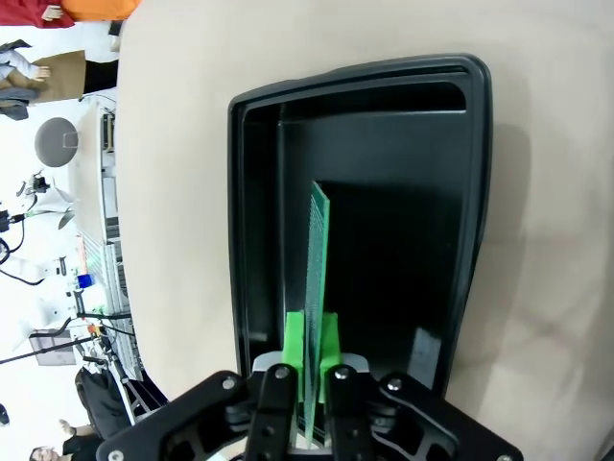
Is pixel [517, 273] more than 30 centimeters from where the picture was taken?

no

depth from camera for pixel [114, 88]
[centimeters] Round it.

253 centimeters.

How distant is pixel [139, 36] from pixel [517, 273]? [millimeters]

483 millimeters or so.

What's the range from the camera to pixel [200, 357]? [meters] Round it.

Around 0.34 meters.

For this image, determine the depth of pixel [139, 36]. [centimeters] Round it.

About 36 centimeters.

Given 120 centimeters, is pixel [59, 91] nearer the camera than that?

no

